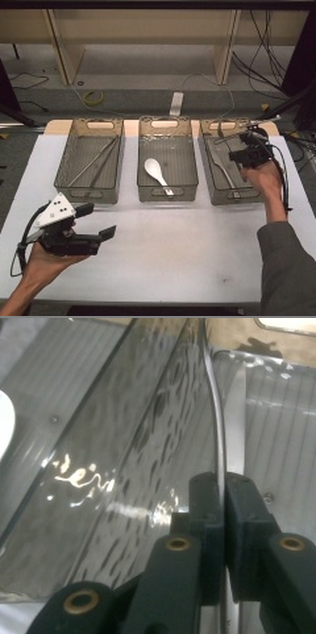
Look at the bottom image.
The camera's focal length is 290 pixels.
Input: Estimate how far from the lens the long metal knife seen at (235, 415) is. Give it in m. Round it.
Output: 0.23m.
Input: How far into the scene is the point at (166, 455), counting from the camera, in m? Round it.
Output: 0.21m.
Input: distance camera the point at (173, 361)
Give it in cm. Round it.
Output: 18cm.
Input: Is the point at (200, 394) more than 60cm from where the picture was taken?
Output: No.
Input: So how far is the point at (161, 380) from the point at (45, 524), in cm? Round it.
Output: 10cm.
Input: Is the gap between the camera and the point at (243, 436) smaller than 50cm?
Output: Yes.
